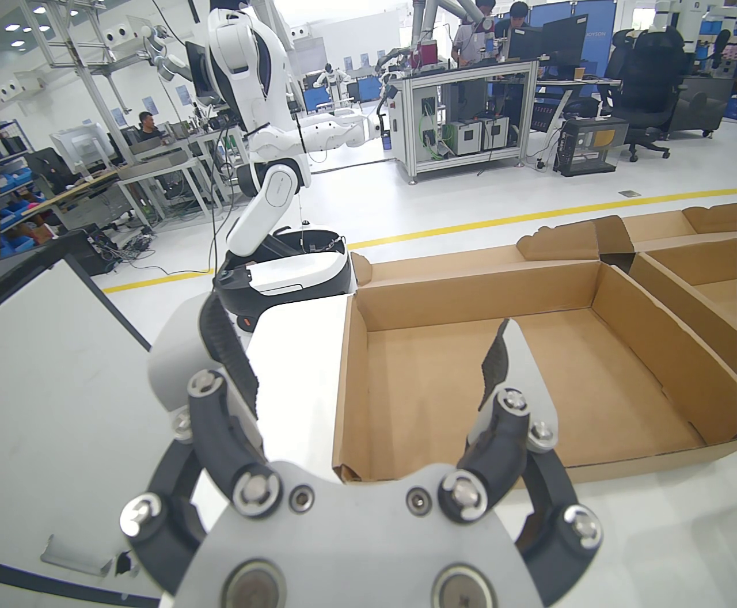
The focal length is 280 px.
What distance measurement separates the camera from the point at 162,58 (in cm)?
225.7

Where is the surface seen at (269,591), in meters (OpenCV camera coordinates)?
(-0.016, 0.051, 0.046)

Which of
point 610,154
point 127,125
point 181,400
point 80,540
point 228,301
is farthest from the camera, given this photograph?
point 127,125

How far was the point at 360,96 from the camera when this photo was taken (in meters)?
4.743

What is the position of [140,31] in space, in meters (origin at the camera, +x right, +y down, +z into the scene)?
(-2.062, -2.601, 2.286)

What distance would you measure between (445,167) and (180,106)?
4193 mm

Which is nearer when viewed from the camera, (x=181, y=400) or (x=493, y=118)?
(x=181, y=400)

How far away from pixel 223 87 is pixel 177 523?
1.177 metres

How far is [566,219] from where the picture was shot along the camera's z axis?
1.883 m

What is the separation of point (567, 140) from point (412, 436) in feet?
10.342

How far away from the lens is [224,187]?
330.8 cm

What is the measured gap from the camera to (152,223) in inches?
128.95

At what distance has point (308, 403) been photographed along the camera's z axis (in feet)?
1.061

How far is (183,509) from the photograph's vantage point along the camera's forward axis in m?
0.070

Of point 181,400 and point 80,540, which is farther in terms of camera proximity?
point 80,540

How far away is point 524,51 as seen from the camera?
242.6 centimetres

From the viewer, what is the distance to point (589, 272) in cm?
32.7

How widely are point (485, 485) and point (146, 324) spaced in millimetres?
2266

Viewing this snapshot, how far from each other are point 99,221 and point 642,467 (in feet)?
13.057

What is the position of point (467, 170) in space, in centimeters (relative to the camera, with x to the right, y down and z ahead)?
(112.5, -143.4, 282.0)

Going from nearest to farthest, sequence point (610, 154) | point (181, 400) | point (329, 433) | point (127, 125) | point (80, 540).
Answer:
point (181, 400) < point (329, 433) < point (80, 540) < point (610, 154) < point (127, 125)

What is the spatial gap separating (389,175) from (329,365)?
125.10 inches
